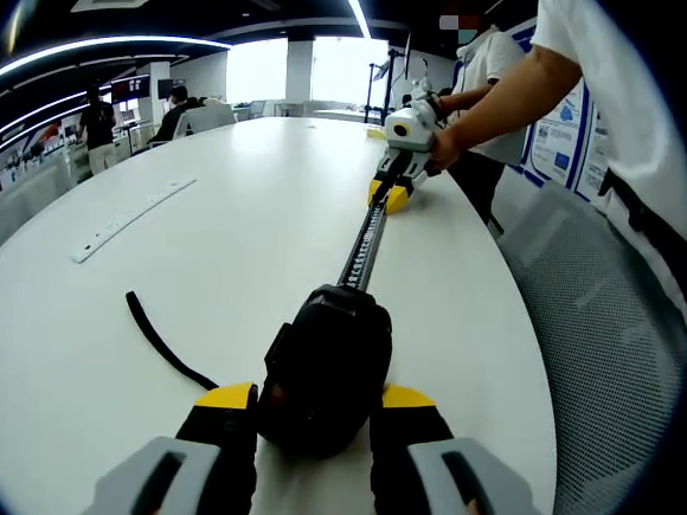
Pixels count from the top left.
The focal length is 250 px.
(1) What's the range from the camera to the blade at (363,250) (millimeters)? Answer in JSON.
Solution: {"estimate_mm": 273}
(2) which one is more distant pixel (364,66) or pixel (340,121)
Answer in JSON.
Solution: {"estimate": "pixel (364,66)"}
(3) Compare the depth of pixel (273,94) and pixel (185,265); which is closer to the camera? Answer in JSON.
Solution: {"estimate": "pixel (185,265)"}
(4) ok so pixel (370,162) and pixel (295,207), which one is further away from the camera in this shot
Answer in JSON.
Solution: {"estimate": "pixel (370,162)"}
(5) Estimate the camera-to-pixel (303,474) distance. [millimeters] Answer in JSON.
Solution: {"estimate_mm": 103}
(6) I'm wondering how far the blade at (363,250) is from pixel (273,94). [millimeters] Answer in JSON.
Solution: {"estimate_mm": 6362}
